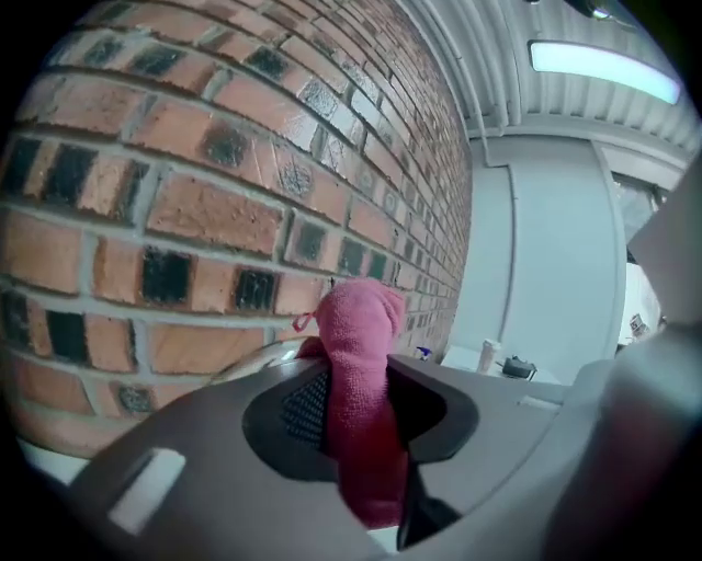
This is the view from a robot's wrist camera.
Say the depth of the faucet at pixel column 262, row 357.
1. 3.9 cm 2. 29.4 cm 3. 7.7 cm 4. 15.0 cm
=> 4.
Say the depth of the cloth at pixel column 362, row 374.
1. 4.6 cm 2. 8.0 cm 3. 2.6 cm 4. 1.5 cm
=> 2.
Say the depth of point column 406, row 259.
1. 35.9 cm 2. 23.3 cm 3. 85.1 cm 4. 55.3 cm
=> 1.
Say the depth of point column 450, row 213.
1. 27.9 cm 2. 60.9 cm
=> 2.
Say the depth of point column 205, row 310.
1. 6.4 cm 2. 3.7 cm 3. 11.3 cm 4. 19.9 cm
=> 3.
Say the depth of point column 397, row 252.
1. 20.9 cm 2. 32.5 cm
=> 2.
